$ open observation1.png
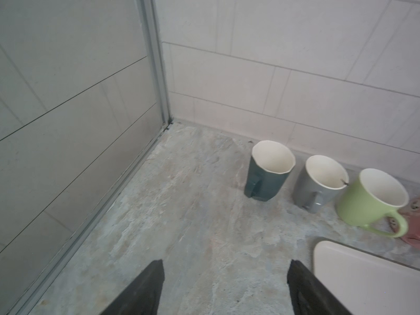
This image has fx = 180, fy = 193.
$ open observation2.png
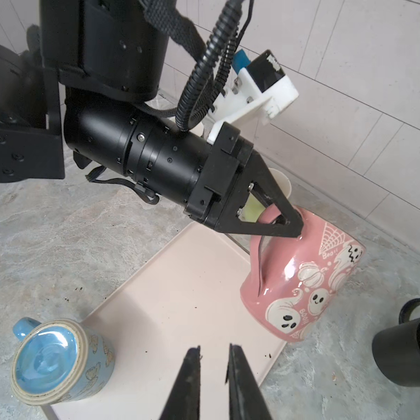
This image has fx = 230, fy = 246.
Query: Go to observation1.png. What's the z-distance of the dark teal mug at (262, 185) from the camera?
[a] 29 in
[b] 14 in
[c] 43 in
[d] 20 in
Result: b
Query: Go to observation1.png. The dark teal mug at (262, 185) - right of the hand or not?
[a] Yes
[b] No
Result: a
